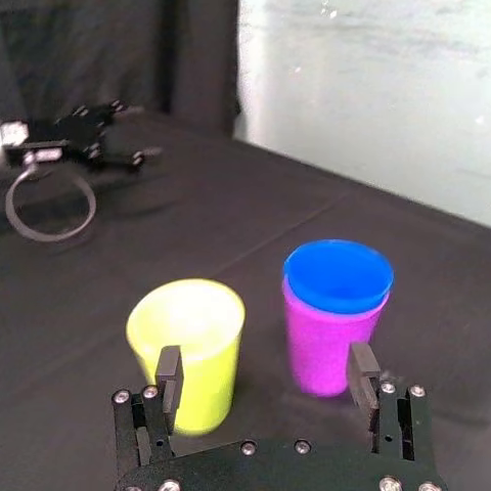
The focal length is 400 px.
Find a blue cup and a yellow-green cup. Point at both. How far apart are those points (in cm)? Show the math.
Blue cup: pixel (341, 276), depth: about 27.3 cm
Yellow-green cup: pixel (195, 316), depth: about 25.4 cm
Difference in the image plane: about 9.9 cm
Depth difference = 27.3 - 25.4 = 1.9 cm
Total distance = sqrt(difference in the image plane^2 + depth difference^2) = sqrt(9.9^2 + 1.9^2) = 10.1 cm
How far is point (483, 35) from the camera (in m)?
0.611
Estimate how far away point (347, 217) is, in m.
0.485
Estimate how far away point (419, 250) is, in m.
0.424
